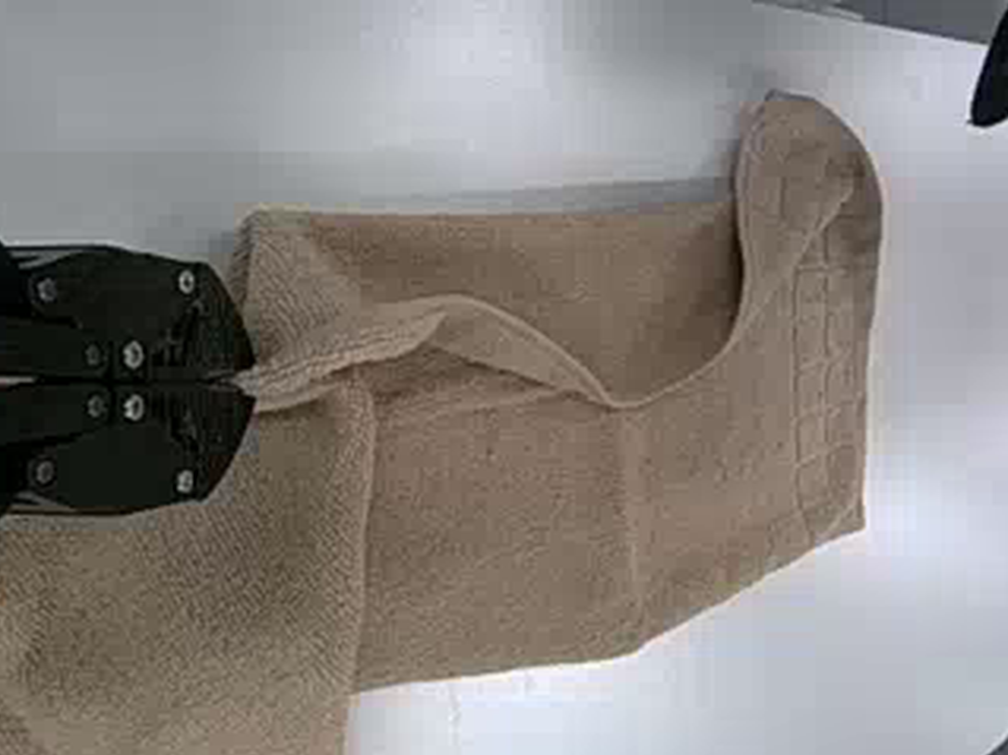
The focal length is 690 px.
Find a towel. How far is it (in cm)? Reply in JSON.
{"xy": [554, 446], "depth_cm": 31.3}
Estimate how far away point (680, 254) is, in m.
0.333
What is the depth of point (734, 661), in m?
0.405
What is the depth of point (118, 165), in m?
0.215
